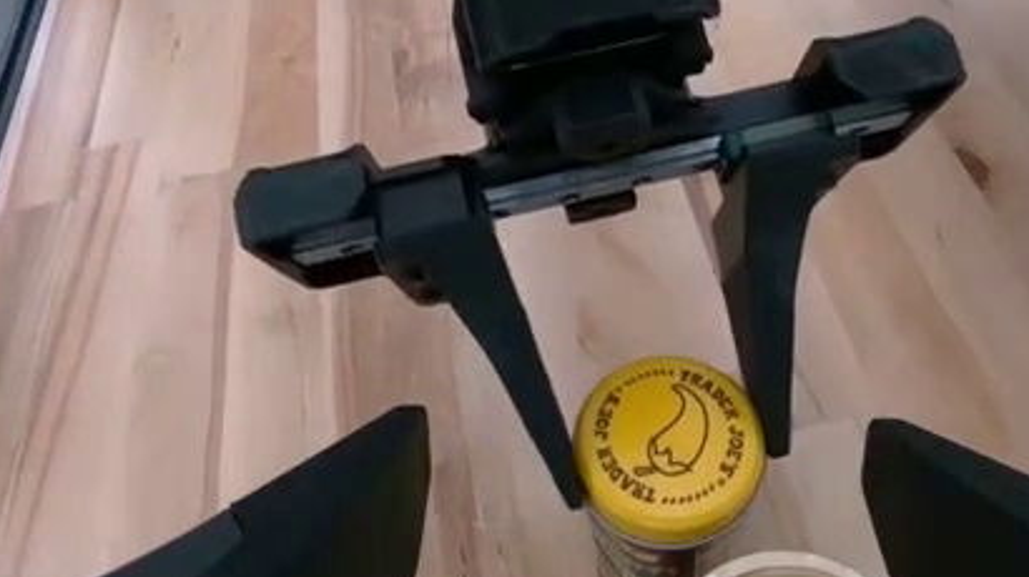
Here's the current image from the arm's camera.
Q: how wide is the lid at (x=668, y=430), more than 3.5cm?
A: Yes
